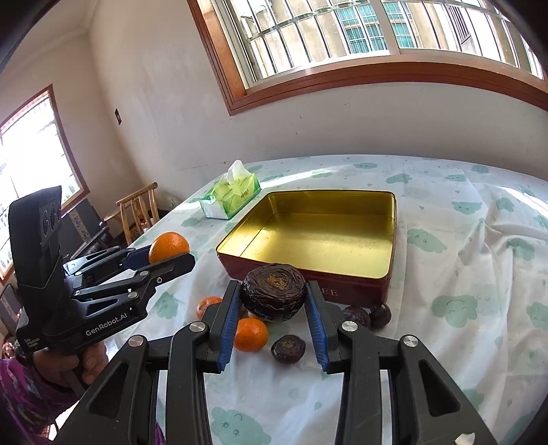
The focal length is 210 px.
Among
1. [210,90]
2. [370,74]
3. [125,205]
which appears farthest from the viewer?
[125,205]

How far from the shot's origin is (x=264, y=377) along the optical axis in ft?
0.59

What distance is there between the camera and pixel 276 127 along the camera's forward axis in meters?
0.81

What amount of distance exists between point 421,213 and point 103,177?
121.10 inches

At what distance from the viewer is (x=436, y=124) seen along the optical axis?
0.43 metres

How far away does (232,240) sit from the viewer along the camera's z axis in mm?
333

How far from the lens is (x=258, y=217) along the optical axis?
387 mm

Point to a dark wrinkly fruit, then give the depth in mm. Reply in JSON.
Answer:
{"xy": [273, 292], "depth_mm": 110}

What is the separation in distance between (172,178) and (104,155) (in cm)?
141.8

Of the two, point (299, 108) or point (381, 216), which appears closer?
point (381, 216)

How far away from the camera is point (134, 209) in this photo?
3.911 feet

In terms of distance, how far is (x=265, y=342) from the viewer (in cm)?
20.1

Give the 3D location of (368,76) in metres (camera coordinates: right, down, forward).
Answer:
(0.295, -0.487, 0.472)

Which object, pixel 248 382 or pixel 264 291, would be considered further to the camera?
pixel 248 382

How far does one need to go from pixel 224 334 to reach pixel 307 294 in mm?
52

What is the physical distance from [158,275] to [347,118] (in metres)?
0.73

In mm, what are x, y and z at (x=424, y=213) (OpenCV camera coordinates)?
(259, -34, 293)

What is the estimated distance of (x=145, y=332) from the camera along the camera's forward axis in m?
0.26
